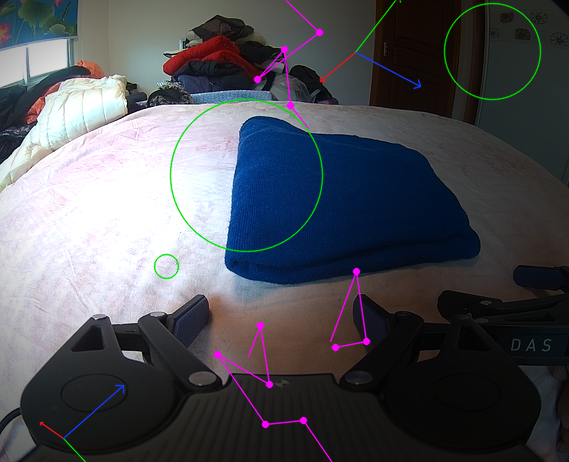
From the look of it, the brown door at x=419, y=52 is 179.9 cm from the camera.
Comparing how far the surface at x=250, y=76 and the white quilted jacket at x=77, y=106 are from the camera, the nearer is the white quilted jacket at x=77, y=106.
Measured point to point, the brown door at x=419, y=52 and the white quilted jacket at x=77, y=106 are 263.7 cm apart.
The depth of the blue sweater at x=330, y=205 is 18.6 cm.
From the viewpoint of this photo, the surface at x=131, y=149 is 37.6 cm away.
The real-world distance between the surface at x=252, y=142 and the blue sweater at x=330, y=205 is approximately 12.1 cm.
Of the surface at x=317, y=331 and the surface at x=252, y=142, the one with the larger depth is the surface at x=252, y=142.
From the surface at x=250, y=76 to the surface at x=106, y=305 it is 190.4 cm.
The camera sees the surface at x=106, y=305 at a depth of 13.9 cm.
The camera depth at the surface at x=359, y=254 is 16.9 cm.
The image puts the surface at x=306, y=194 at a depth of 19.2 cm.
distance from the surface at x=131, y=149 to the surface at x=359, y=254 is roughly 39.5 cm
